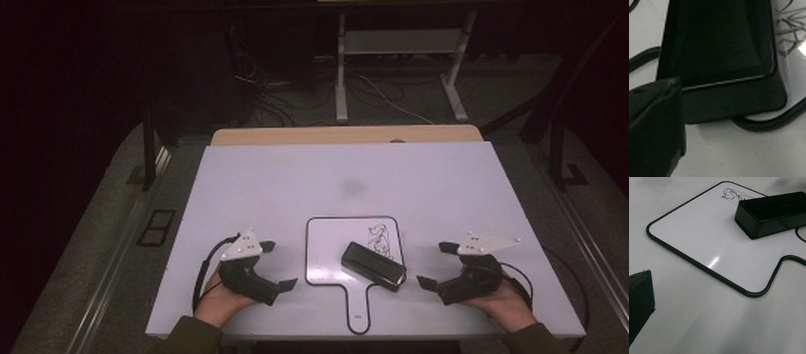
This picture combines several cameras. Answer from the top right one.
Operator: Check: the point at (643, 101) nearer than 200 millimeters to camera?
Robot: yep
Operator: How do the point at (736, 170) and the point at (656, 6) compare, which is closer to the camera?
Robot: the point at (736, 170)
Operator: In this picture, how far from the camera is the eraser at pixel (718, 10)?
Robot: approx. 157 millimeters
Operator: How far into the scene is the point at (712, 44), counting from the camera?
Robot: approx. 146 millimeters
Operator: Say the depth of the point at (712, 174).
Robot: approx. 148 millimeters
Operator: Not the pixel distance, the real one: how far is the point at (712, 44) from the eraser at pixel (718, 10)?
Robot: approx. 21 millimeters
Operator: Depth reading at the point at (799, 78)?
Robot: approx. 158 millimeters
Operator: What's the camera's distance to the point at (673, 62)?
Robot: approx. 146 millimeters
